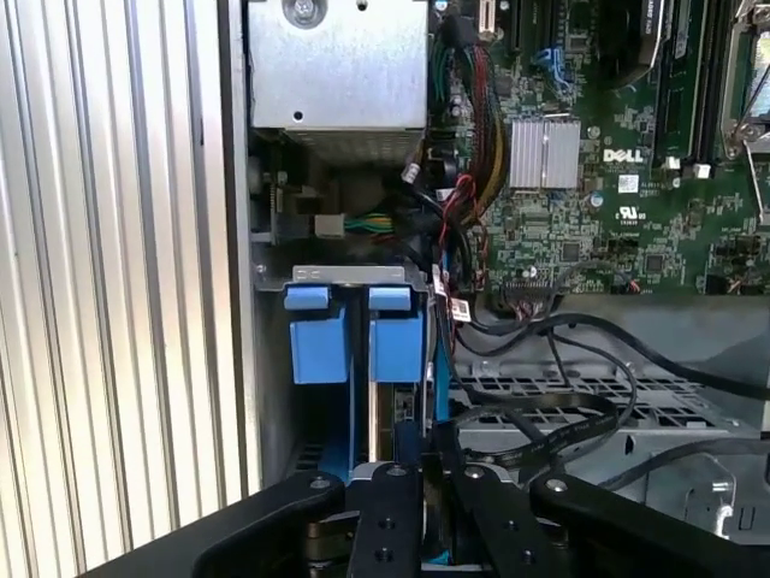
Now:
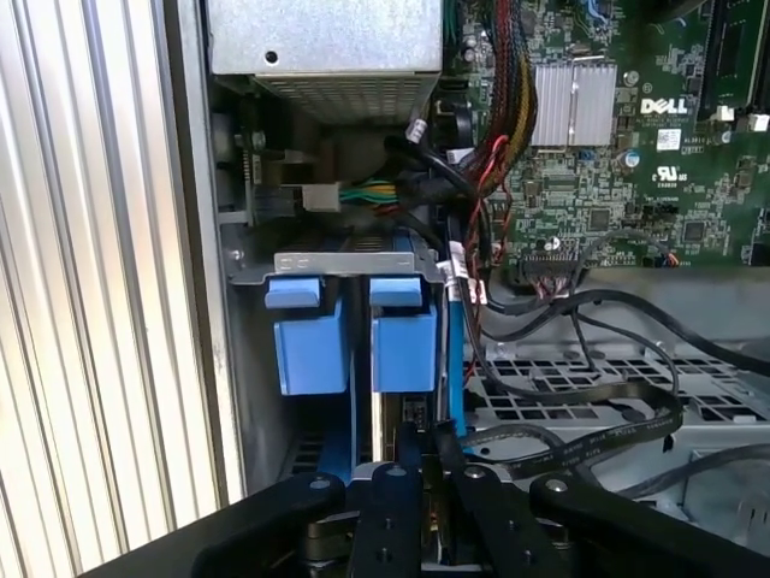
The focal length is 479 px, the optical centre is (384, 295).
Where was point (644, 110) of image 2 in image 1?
[606, 158]
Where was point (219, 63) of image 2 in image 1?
[259, 119]
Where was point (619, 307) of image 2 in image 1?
[591, 331]
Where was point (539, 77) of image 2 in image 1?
[515, 130]
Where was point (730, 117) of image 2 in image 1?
[677, 166]
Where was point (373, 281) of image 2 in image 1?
[372, 289]
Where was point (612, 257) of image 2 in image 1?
[583, 284]
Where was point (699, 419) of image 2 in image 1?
[656, 425]
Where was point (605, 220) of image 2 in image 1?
[576, 252]
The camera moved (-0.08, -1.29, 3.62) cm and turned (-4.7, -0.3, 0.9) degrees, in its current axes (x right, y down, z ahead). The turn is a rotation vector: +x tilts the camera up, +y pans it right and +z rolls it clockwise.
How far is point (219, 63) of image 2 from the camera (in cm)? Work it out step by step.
Match in image 1: (259, 119)
Lens distortion: small
Without the rotation = (259, 119) rotated by (4.7, 0.3, -0.9) degrees = (254, 75)
Shift in x = 254 - 219 = 35 px
Pixels from centre = 254 - 384 = -130 px
Depth = (focal length * move right - pixels from centre * move ahead) / shift = (479 * (-0.08) - (-130) * 3.62) / 35 = (-38.32 - (-470.6)) / 35 = 432.28 / 35 = 12.4 cm
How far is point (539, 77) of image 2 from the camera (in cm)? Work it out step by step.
Match in image 1: (515, 130)
Lens distortion: small
Without the rotation = (515, 130) rotated by (4.7, 0.3, -0.9) degrees = (519, 82)
Shift in x = 519 - 539 = -20 px
Pixels from centre = 519 - 384 = 135 px
Depth = (focal length * move right - pixels from centre * move ahead) / shift = (479 * (-0.08) - 135 * 3.62) / (-20) = (-38.32 - 488.7) / (-20) = -527.02 / (-20) = 26.4 cm
